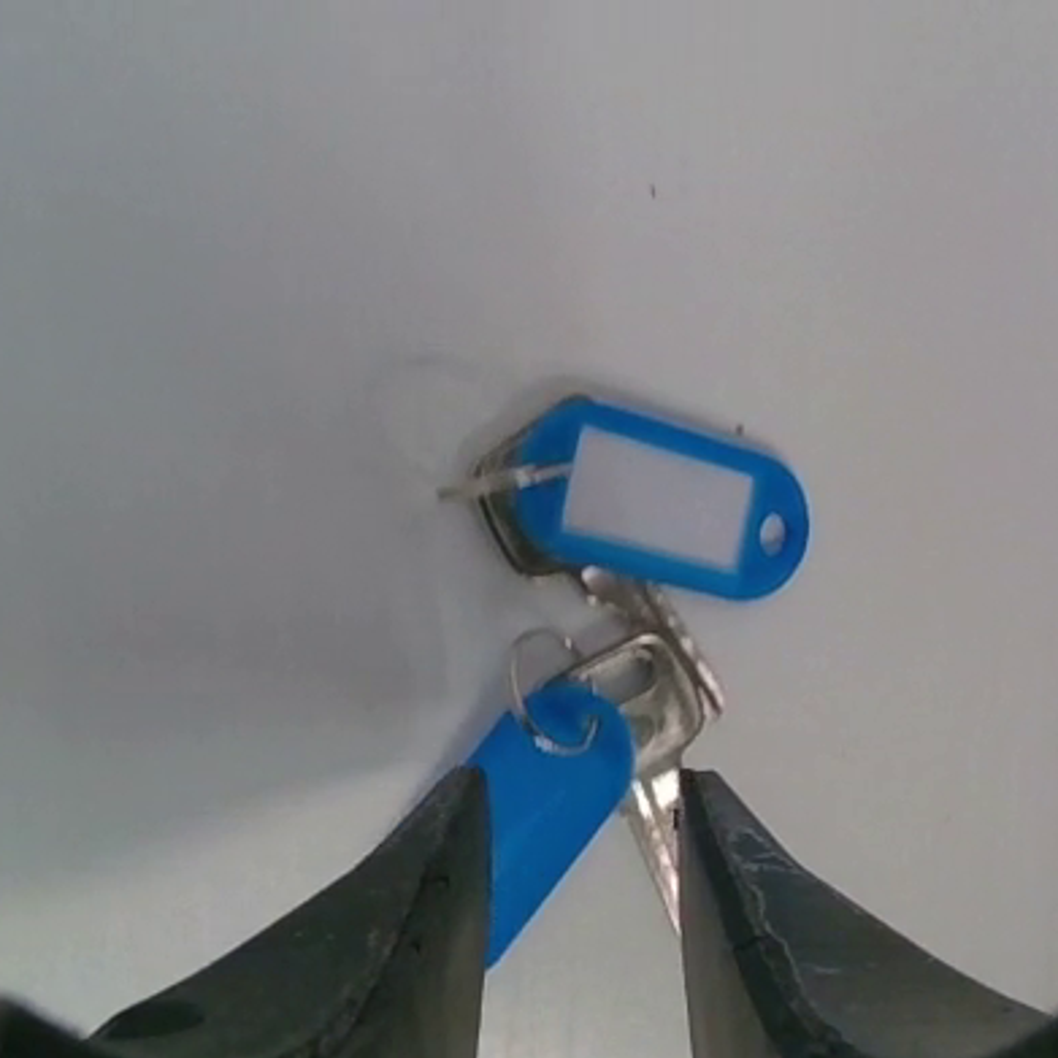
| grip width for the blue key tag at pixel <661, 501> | 22 mm |
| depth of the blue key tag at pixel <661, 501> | 167 mm |
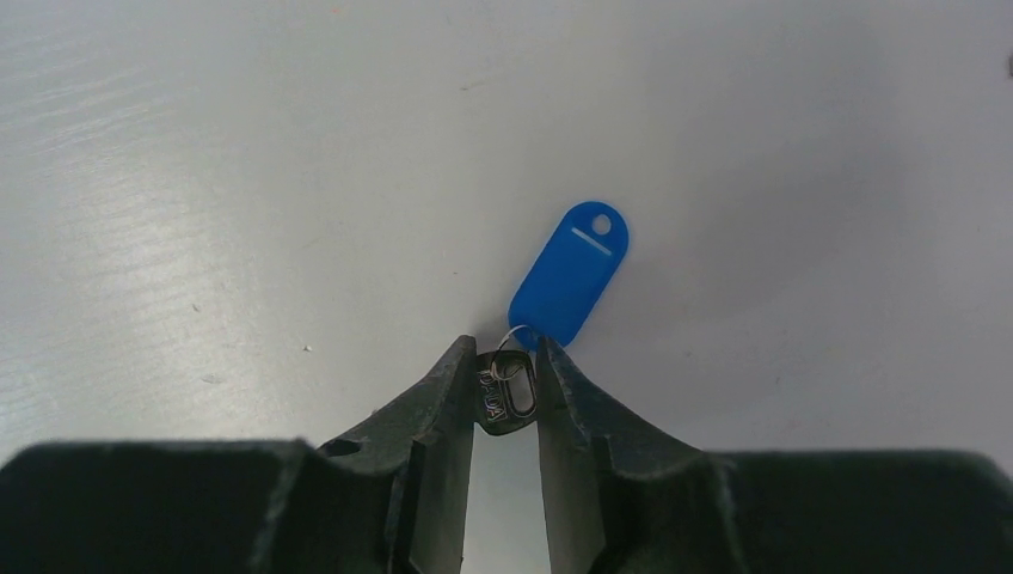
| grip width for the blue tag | 22 mm |
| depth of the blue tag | 154 mm |
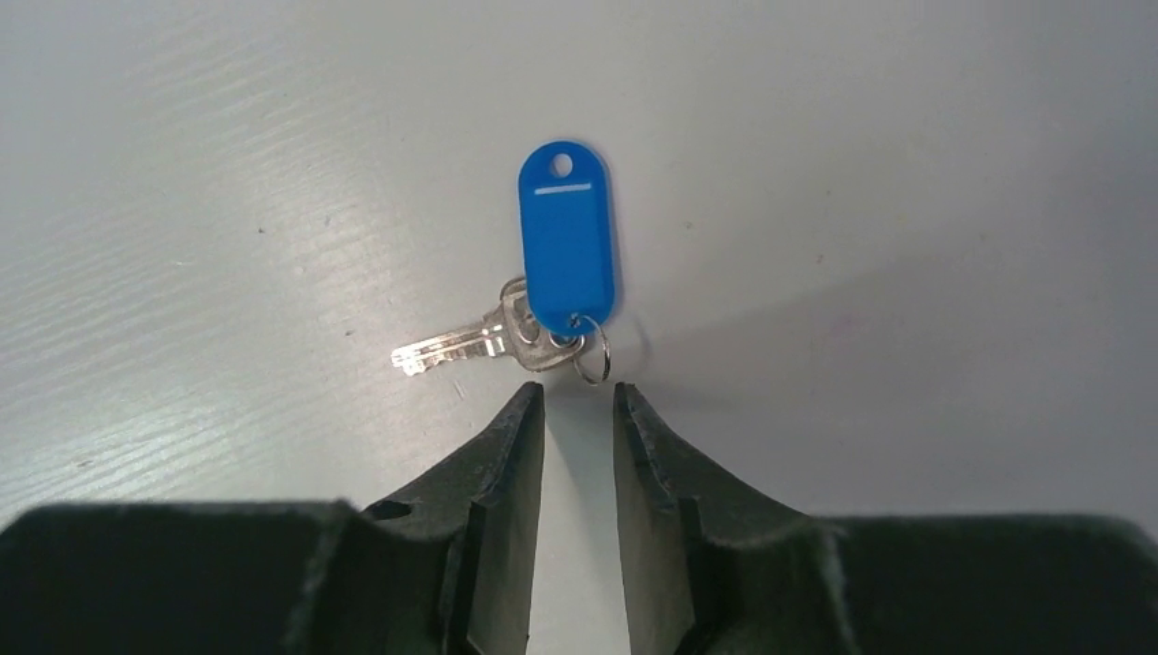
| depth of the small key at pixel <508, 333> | 156 mm |
